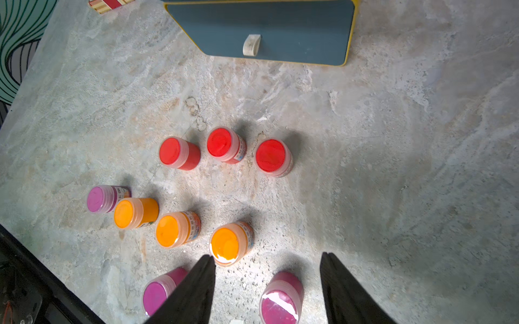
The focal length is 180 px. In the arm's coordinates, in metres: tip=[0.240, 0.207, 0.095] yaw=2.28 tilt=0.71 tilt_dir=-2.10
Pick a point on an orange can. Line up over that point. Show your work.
Orange can: pixel (226, 246)
Where the gripper would land: (289, 234)
Offset right in the picture ≈ -0.051 m
Offset up in the picture ≈ -0.007 m
Picture right, in the arm's axes = (cos(yaw), sin(yaw)) = (cos(2.28), sin(2.28)) = (-0.651, 0.759)
Picture up, in the arm's axes = (-sin(yaw), cos(yaw)) = (-0.759, -0.651)
Move = offset right * picture right + offset up * picture up = -0.051 * (-0.651, 0.759) + (-0.007) * (-0.759, -0.651) = (0.039, -0.034) m
Target = tip + move = (0.240, 0.207) + (0.039, -0.034) = (0.279, 0.173) m
Length of the move = sqrt(0.039^2 + (-0.034)^2) = 0.052 m
Lined up to begin with (within 0.02 m)? 0.052 >= 0.02, so no
